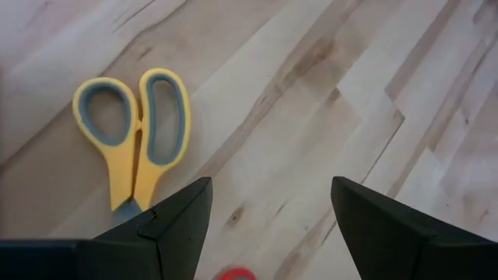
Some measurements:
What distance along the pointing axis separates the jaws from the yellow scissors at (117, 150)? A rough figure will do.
2 inches
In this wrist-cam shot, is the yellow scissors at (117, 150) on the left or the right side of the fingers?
left
